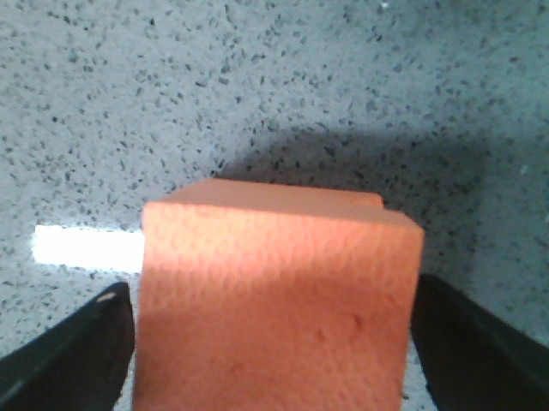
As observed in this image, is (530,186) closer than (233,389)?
No

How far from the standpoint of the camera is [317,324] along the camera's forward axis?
87 mm

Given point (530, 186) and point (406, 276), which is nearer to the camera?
point (406, 276)

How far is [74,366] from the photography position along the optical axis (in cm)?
8.3

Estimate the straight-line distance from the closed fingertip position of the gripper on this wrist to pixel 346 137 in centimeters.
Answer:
6.1

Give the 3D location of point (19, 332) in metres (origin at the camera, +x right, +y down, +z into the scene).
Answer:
(-0.092, 0.049, 0.151)

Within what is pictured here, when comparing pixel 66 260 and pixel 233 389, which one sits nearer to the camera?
pixel 233 389

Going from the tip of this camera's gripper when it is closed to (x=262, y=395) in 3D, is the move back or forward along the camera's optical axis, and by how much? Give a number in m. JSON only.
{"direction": "back", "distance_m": 0.028}

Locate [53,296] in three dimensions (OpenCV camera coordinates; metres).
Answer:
(-0.079, 0.035, 0.150)

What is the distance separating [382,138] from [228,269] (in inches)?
3.08

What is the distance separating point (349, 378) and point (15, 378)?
2.44 inches

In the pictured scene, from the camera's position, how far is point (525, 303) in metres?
0.144

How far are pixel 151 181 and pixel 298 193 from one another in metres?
0.054

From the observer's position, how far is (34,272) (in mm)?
149

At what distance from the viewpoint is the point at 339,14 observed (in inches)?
5.43

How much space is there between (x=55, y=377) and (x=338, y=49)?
0.119 metres

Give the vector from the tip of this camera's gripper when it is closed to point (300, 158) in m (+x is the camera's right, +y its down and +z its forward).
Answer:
(0.007, -0.045, 0.025)

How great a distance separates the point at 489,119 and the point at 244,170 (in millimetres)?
83

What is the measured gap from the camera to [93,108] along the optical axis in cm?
14.4

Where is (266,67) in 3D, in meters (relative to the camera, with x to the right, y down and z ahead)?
(-0.004, -0.043, 0.140)

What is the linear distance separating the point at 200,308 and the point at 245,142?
0.069m

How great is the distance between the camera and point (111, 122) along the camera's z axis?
0.471 ft

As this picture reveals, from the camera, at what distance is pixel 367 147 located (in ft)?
0.462

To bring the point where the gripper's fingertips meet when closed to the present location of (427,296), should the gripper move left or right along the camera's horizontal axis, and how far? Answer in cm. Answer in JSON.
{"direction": "right", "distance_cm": 3.7}

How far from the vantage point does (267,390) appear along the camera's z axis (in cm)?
8.9
